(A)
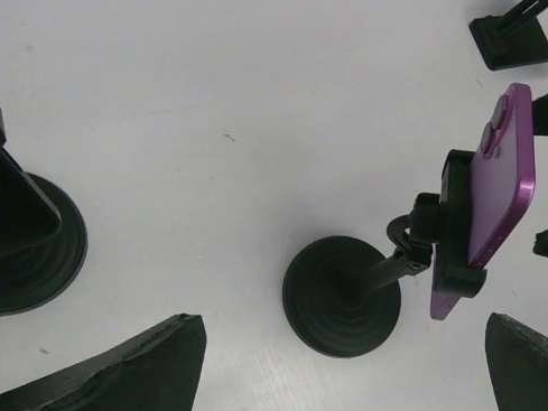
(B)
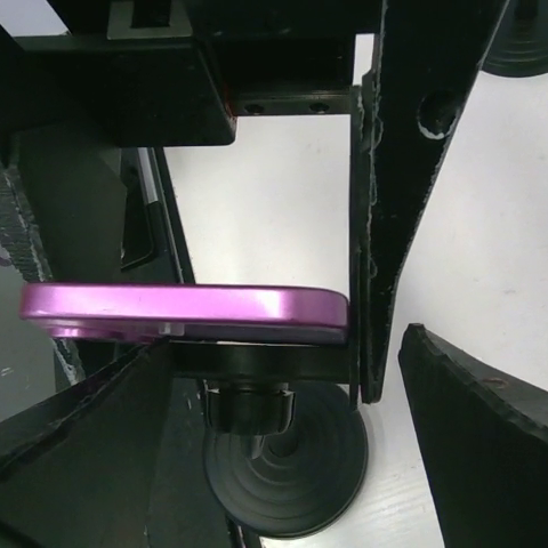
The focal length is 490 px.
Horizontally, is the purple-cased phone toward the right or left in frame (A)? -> right
